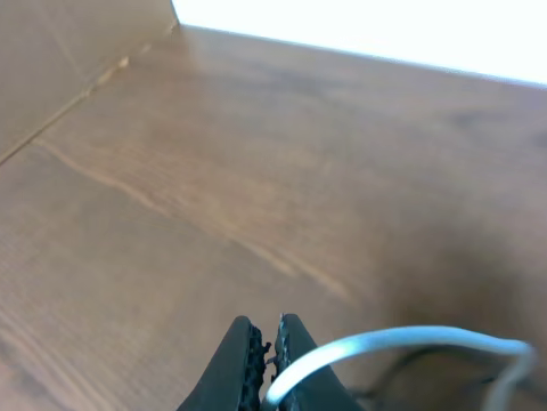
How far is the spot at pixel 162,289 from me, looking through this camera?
34.5cm
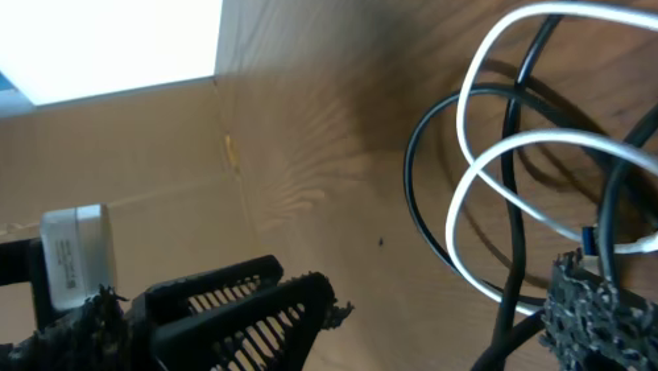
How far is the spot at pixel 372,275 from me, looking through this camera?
35.5cm
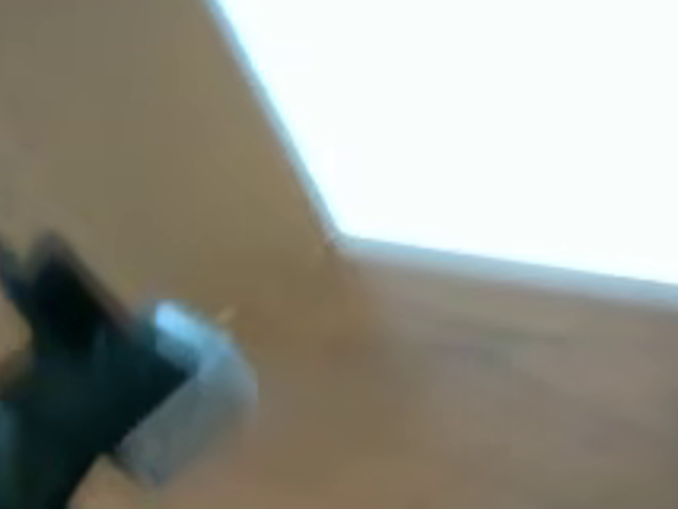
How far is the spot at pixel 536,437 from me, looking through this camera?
65.6cm
